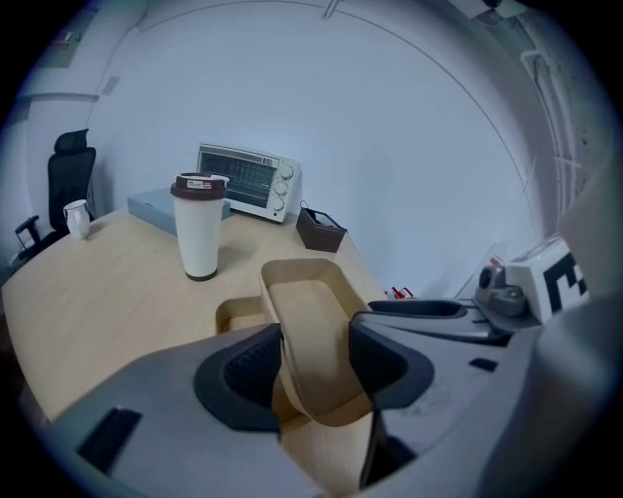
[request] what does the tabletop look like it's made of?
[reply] light-coloured wood
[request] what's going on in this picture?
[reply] a gripper is holding a tan tray over another one at a table that also has a white cup with a brown lid, a toaster oven, a small dark box, a blue-grey box and a white pitcher-like object on it.
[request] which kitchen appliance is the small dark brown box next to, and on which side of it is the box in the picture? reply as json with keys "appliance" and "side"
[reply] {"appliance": "toaster oven", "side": "right"}
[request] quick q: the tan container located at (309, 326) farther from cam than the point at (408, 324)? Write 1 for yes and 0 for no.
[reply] 1
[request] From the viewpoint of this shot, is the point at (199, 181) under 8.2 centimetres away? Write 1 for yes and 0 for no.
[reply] 0
